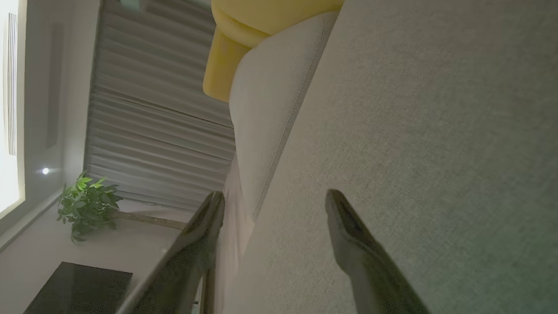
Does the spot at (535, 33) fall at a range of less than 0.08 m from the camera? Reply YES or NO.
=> NO.
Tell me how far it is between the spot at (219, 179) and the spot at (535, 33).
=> 4.05 m.
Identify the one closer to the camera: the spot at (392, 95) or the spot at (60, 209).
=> The spot at (392, 95).
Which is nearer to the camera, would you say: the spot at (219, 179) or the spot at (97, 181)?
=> The spot at (97, 181).
